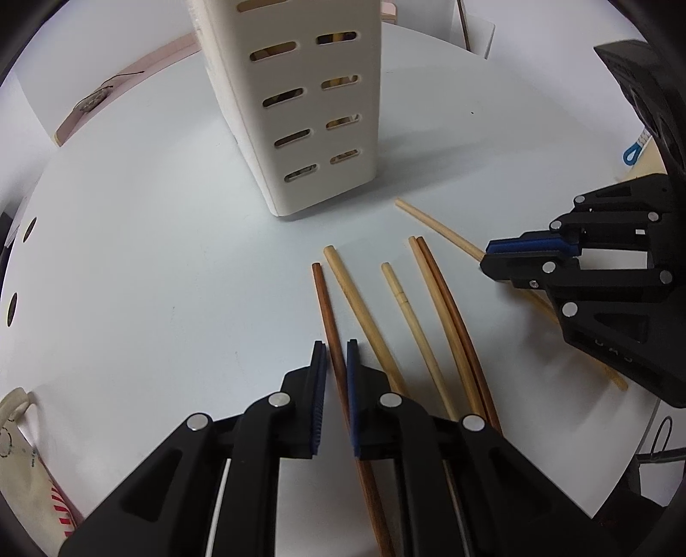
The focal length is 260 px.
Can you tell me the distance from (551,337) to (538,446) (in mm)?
82

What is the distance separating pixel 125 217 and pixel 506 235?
1.211 ft

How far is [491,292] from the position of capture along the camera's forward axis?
16.5 cm

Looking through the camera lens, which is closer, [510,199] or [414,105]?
[510,199]

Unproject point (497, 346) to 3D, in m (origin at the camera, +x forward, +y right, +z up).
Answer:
(0.149, 0.103, -0.039)

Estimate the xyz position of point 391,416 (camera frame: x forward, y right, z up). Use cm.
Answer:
(7.3, 1.5, -3.9)

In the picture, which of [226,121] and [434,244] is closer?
[434,244]

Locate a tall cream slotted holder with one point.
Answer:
(300, 107)

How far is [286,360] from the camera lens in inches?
5.94

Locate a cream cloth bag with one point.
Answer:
(17, 450)

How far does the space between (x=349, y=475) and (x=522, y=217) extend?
24.4 centimetres

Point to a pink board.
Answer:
(129, 82)

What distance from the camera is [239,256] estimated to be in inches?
7.13

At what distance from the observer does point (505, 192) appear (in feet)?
0.678

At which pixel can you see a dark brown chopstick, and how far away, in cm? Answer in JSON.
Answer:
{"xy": [322, 291], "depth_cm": 16.3}

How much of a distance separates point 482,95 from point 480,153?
0.650 feet

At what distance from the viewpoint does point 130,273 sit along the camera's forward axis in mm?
179

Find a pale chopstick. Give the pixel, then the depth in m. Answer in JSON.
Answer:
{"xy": [433, 225], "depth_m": 0.186}

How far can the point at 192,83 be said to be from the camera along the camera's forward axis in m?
0.346

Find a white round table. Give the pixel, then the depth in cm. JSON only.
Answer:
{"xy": [150, 279], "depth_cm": 17.6}

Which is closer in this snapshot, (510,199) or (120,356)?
(120,356)

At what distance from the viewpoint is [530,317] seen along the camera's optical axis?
0.157 metres

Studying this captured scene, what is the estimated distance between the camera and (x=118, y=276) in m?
0.178
